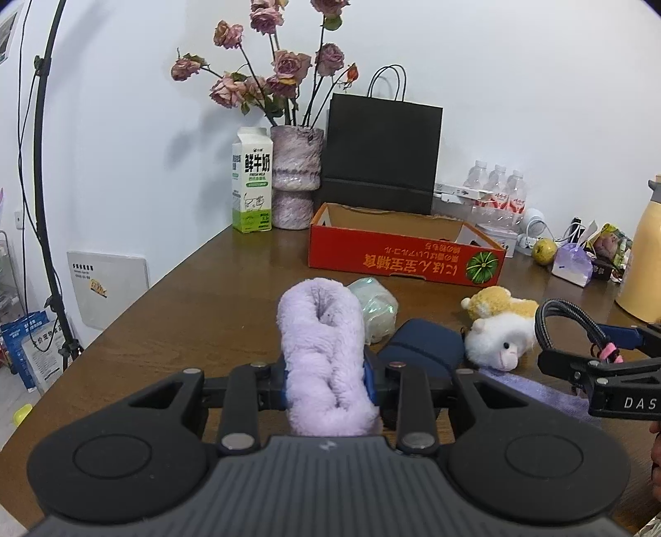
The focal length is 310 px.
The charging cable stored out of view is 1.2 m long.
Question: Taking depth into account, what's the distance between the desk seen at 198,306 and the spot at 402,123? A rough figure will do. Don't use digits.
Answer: Fifty-six centimetres.

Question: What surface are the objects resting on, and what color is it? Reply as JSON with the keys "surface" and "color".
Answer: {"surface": "table", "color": "brown"}

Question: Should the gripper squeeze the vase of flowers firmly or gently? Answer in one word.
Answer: Gently

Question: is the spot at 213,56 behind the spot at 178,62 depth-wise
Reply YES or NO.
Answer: YES.

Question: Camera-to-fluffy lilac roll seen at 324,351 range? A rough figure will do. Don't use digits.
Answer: Twelve centimetres.

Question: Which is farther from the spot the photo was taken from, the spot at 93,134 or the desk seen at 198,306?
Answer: The spot at 93,134.

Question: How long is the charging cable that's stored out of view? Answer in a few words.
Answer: 1.2 m long

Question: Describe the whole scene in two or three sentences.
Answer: Black gripper parts fill the bottom of the view, with a fluffy pale purple item held upright between the jaws. Behind it are a red cardboard box, a milk carton, a vase of dusty pink flowers, a black paper bag and soft toys. Some clear bottles and other small items stand further back near a white wall, and part of another black device is at the right.

